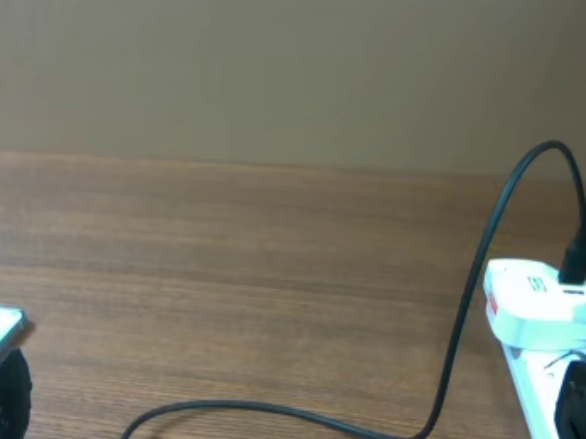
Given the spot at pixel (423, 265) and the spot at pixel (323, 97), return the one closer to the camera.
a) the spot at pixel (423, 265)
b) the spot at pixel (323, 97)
a) the spot at pixel (423, 265)
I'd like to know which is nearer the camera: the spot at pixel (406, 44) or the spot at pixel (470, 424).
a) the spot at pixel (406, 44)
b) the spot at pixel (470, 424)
b) the spot at pixel (470, 424)
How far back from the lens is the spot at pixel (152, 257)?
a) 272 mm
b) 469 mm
b) 469 mm
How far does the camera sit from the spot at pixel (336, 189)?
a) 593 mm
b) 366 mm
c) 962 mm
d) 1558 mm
a) 593 mm
